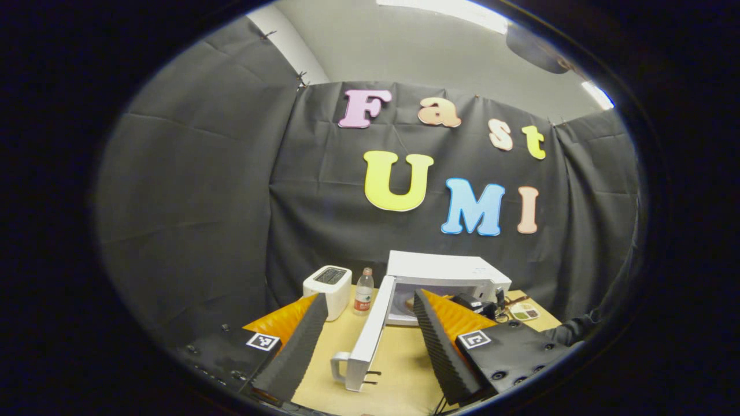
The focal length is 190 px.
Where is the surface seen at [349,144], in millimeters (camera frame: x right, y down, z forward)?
(-113, -419, 947)

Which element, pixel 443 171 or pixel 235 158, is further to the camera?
pixel 443 171

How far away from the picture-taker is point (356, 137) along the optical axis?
0.951 m

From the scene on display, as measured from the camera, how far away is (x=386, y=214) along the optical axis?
905 mm

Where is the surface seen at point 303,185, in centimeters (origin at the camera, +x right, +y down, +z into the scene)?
(-34.8, -15.7, 91.7)

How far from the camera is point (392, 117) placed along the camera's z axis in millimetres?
951

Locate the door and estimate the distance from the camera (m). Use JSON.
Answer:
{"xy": [370, 333], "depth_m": 0.252}

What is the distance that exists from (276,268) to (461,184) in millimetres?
1152

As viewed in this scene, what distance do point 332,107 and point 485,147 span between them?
0.965 meters

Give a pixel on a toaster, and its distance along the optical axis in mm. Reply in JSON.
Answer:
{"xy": [326, 288], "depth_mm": 545}

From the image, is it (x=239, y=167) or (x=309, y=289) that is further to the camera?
(x=239, y=167)

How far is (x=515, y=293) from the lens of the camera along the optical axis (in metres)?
0.725

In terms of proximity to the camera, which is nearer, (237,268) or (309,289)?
(309,289)

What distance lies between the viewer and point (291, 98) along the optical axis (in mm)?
896

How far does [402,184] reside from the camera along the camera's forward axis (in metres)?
0.920

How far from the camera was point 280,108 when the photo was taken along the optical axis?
83.6cm

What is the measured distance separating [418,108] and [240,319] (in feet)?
5.614

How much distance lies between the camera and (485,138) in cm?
88.2

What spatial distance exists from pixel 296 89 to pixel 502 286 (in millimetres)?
1609
